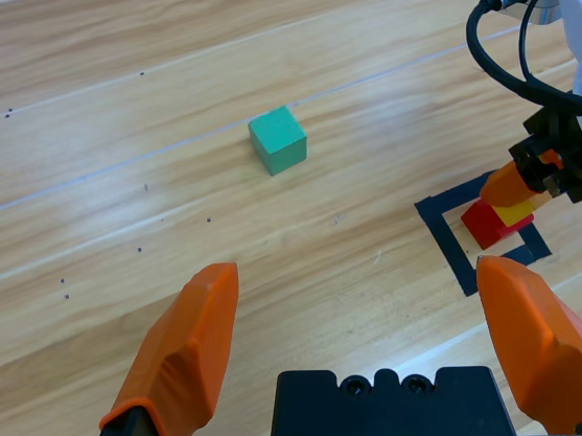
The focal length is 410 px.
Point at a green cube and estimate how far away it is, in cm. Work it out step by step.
Pixel: (279, 140)
Edge pixels: (265, 113), (291, 165)
Size in pixels = √((291 − 265)² + (165 − 113)²) = 58 px
Real size ≈ 5.4 cm
Distance = focal length × real size / size in pixels = 410 × 5.4 / 58 = 38.2 cm
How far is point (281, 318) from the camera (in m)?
0.36
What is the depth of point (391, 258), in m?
0.39
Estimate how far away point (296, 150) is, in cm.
38.8
